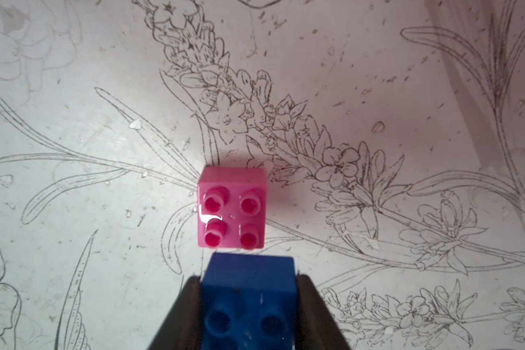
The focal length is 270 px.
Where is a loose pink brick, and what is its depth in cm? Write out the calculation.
Location: (230, 207)
Endpoints: (198, 207), (265, 209)
Apparent span = sqrt((265 - 198)**2 + (209 - 207)**2) = 67 px
True span ~ 3.0 cm
Distance = focal length * true span / apparent span = 270 * 3.0 / 67 = 12.1 cm
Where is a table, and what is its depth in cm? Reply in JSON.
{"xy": [35, 109], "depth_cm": 13.3}
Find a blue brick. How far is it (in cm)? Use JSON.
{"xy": [248, 319], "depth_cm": 8.2}
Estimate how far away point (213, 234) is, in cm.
12.4
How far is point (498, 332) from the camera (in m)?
0.168
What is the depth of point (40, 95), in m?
0.132
